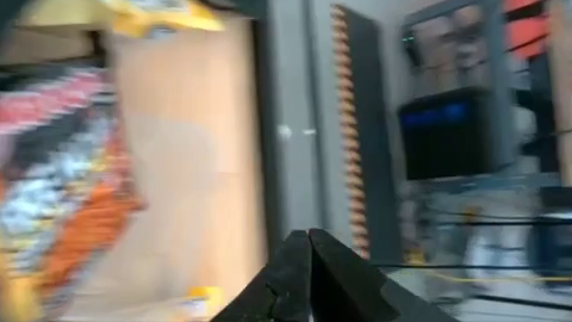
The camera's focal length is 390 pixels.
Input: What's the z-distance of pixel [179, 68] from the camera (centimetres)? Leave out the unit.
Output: 35
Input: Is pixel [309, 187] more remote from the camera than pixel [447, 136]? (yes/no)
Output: No
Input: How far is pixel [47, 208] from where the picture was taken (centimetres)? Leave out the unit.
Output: 17
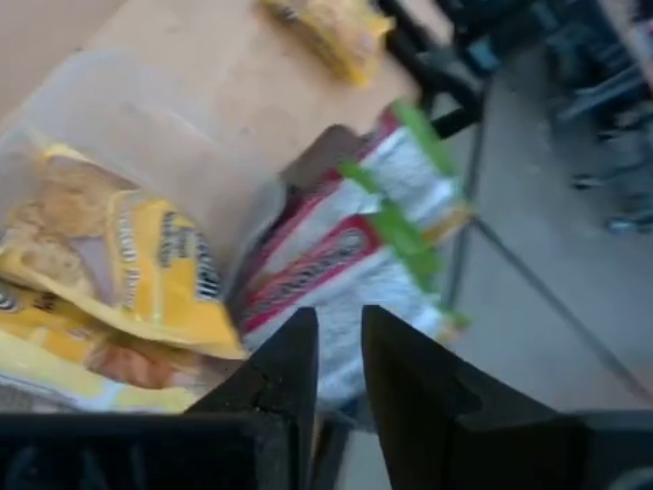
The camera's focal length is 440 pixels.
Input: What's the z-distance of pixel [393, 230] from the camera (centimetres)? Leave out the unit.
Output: 26
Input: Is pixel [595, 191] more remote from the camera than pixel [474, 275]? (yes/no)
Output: Yes
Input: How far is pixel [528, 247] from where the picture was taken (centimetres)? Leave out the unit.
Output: 255
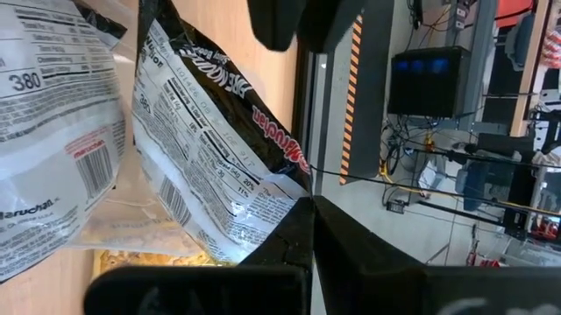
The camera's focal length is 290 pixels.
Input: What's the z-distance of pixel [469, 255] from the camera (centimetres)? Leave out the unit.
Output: 496
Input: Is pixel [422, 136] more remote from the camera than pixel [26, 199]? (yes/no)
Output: Yes
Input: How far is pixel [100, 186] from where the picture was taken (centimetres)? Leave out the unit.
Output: 16
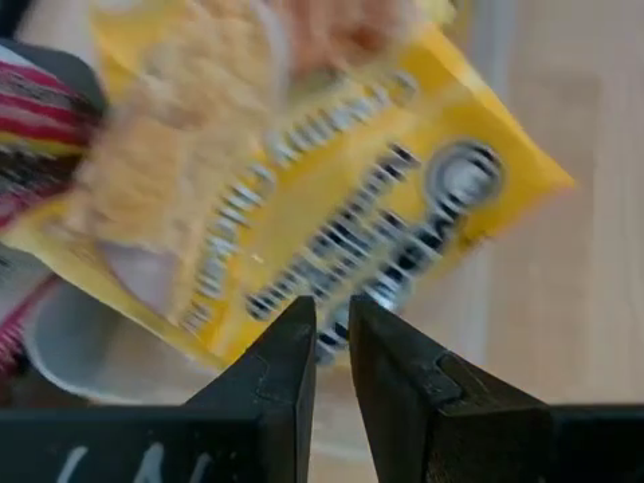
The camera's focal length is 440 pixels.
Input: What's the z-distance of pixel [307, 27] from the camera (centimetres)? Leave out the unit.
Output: 11
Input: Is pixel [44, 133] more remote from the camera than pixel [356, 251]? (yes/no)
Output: Yes
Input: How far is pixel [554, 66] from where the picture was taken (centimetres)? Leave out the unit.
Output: 25
